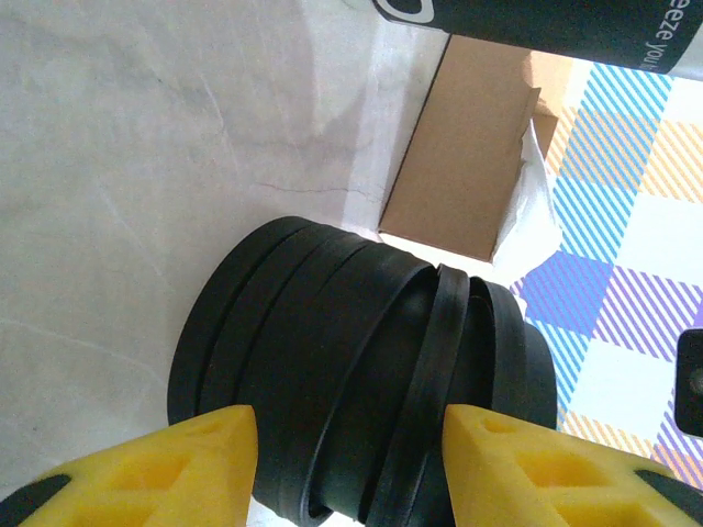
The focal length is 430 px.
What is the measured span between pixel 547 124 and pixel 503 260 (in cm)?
28.3

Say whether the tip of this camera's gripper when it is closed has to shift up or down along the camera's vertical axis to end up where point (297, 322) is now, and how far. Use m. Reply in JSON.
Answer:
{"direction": "up", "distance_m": 0.021}

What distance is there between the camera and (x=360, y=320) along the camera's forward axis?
10.7 cm

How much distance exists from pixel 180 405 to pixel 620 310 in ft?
1.695

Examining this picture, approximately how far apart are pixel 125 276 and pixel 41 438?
0.116ft

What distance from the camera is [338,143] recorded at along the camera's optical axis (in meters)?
0.159

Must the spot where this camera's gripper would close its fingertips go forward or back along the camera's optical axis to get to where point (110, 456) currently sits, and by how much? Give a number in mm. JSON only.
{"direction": "back", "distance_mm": 24}

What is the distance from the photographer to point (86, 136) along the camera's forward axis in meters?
0.075

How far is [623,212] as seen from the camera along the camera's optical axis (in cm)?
49.6

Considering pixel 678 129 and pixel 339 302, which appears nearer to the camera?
pixel 339 302

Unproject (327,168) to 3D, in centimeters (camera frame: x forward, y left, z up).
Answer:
(15.7, 0.6, 3.5)

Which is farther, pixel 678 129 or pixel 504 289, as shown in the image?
pixel 678 129

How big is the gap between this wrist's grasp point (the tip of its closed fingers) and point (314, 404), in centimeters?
1.2

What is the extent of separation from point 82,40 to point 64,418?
0.238 ft

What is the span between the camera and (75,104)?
0.236 feet

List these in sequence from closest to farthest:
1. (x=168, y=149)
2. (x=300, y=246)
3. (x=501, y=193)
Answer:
(x=168, y=149) → (x=300, y=246) → (x=501, y=193)

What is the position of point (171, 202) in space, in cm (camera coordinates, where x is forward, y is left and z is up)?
(9.7, 3.9, 1.4)

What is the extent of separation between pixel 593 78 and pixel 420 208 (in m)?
0.449

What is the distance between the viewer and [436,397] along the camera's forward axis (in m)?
0.099

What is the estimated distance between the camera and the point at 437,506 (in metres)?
0.101

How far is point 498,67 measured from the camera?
221mm

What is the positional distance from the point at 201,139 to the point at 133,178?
2.0cm

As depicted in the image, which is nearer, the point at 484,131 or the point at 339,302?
the point at 339,302

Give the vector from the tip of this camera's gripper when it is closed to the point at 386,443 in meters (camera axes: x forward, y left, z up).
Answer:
(0.006, -0.009, -0.006)

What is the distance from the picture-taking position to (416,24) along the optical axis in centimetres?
13.1

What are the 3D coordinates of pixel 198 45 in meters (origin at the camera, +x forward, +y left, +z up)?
(0.091, 0.031, 0.047)

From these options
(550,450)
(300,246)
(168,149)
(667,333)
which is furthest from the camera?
(667,333)
